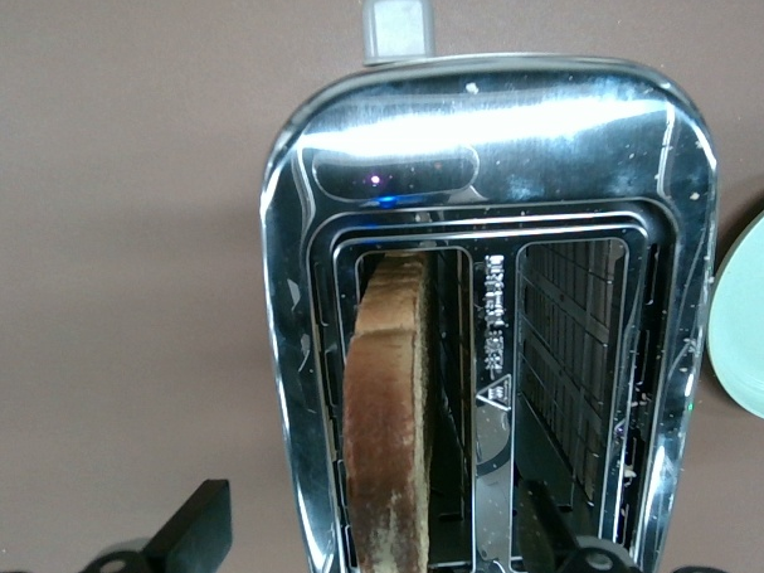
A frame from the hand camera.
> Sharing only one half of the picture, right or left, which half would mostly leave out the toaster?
Left.
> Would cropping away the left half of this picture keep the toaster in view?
Yes.
